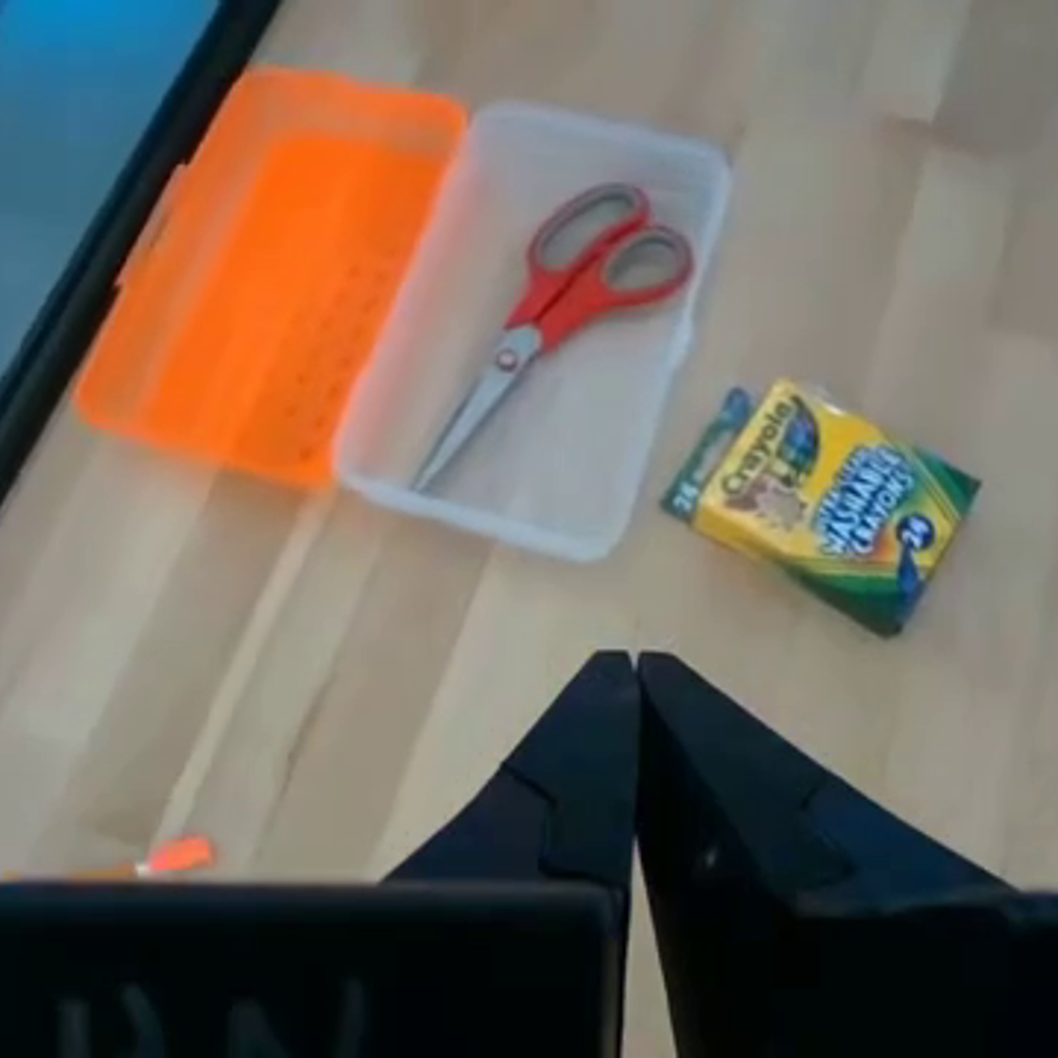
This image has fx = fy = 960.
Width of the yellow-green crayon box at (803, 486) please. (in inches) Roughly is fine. roughly 3 inches
